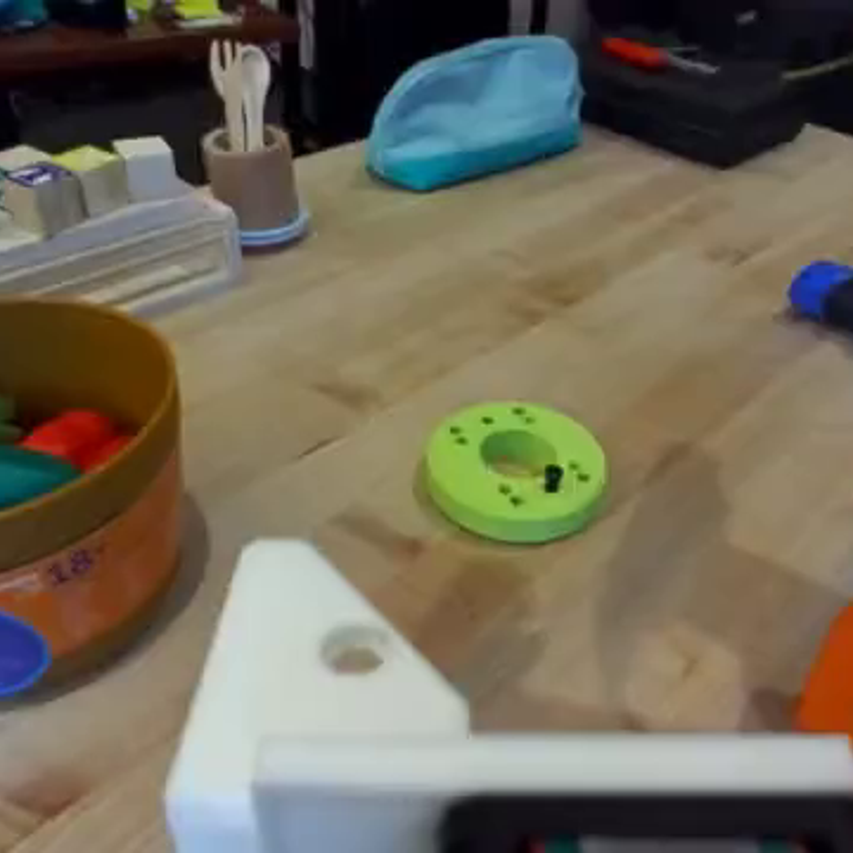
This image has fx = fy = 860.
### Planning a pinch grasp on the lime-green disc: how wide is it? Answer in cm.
8.6 centimetres

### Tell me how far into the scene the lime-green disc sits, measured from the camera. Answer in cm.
43.9 centimetres

